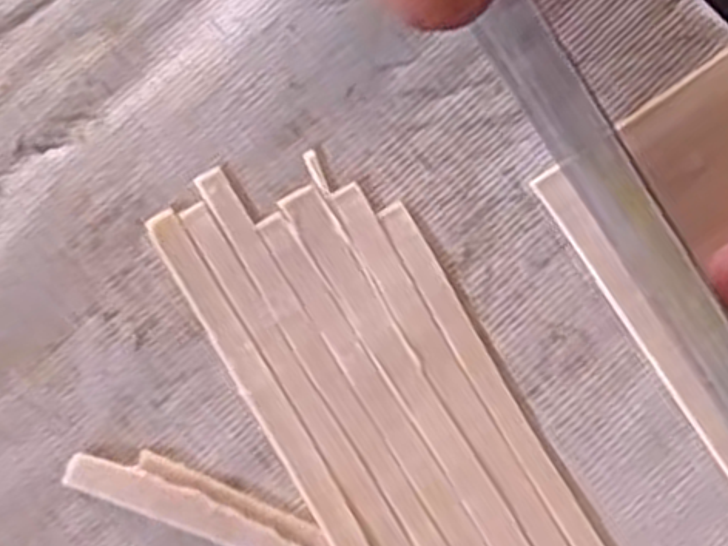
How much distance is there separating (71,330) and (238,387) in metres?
0.035

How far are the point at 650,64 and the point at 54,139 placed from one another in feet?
0.395

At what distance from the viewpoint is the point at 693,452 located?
0.220 metres

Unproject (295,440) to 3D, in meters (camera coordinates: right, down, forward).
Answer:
(-0.013, 0.032, 0.227)

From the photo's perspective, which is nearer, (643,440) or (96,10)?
(643,440)

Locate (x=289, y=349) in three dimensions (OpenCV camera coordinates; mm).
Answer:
(-14, 15, 231)

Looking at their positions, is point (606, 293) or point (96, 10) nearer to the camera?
point (606, 293)

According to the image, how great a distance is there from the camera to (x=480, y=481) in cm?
22.2

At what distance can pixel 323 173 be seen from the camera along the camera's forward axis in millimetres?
237

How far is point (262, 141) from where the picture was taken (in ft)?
0.786

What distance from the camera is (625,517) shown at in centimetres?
22.0

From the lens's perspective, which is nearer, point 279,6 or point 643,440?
point 643,440

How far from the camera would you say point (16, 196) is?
244 mm

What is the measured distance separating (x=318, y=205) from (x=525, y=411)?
5.7 centimetres

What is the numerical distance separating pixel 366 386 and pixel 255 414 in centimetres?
2.2

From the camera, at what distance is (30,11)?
0.252 metres

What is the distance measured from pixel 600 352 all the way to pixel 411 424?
0.039 m

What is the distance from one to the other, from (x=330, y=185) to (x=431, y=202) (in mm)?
20

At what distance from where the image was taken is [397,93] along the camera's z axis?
0.786ft

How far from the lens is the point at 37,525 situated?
23.1 centimetres

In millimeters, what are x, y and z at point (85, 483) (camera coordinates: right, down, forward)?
(-53, 40, 231)
